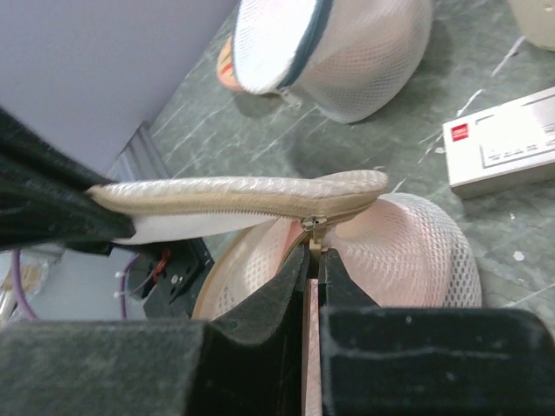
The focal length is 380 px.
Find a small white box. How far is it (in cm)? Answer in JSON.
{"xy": [537, 131], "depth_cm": 25.3}
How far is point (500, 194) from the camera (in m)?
0.288
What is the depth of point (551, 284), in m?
0.249
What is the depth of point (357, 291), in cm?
9.6
